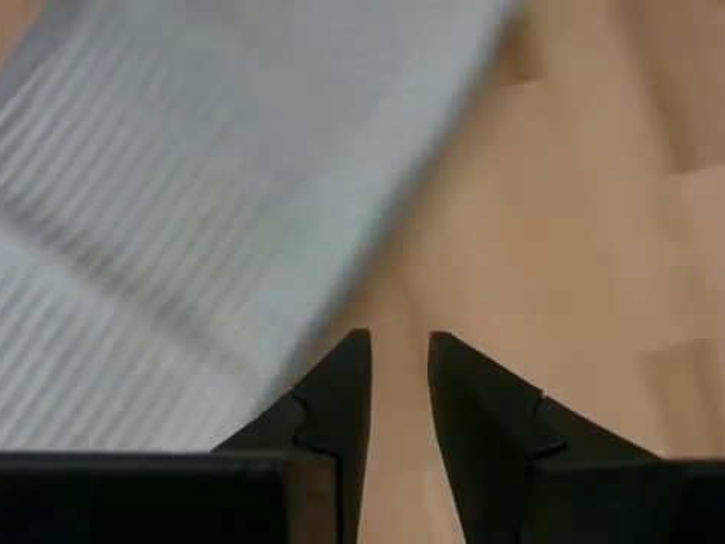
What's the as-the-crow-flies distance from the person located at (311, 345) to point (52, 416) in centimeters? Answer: not in view
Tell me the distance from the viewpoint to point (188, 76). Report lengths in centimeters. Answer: 20.5 centimetres
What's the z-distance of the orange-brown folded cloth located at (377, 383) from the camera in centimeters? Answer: no orange-brown folded cloth in this image
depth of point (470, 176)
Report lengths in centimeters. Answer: 20.5 centimetres
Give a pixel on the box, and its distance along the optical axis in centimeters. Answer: no box in view
